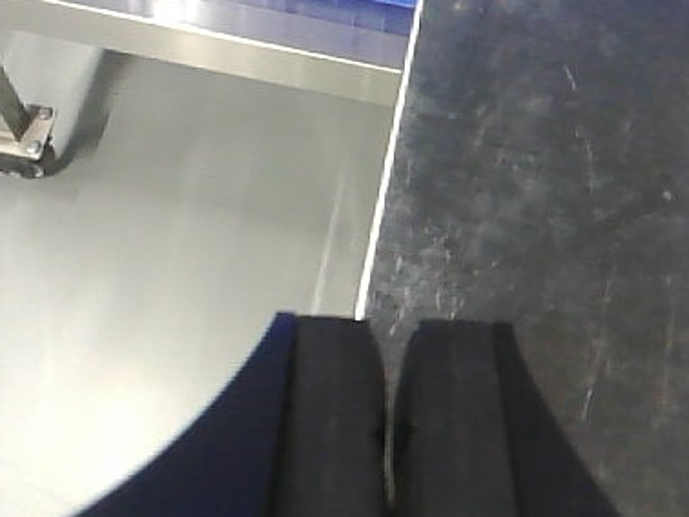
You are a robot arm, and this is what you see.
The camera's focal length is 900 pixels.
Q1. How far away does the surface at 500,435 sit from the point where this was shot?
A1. The camera is 3.8 inches from the surface at 500,435.

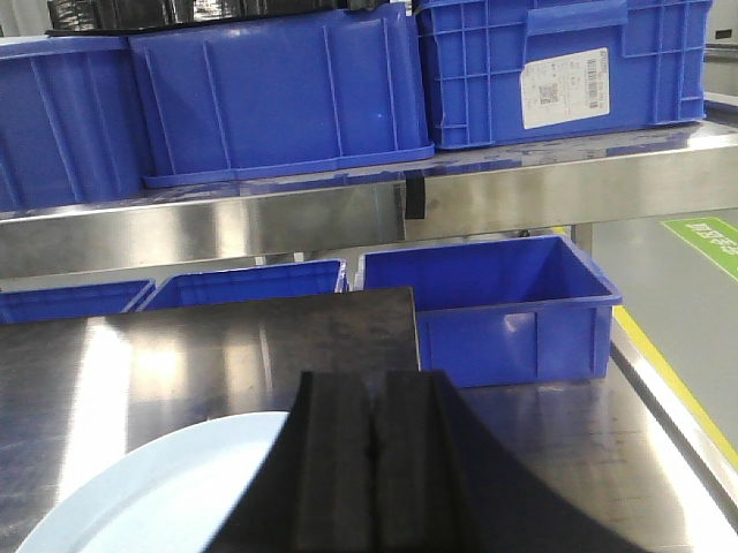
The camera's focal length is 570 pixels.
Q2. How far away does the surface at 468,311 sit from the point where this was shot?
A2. The camera is 42.5 inches from the surface at 468,311.

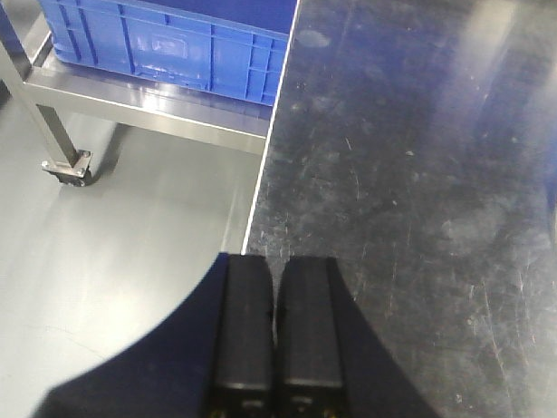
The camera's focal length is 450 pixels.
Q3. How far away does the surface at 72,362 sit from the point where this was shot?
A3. The camera is 38.1 inches from the surface at 72,362.

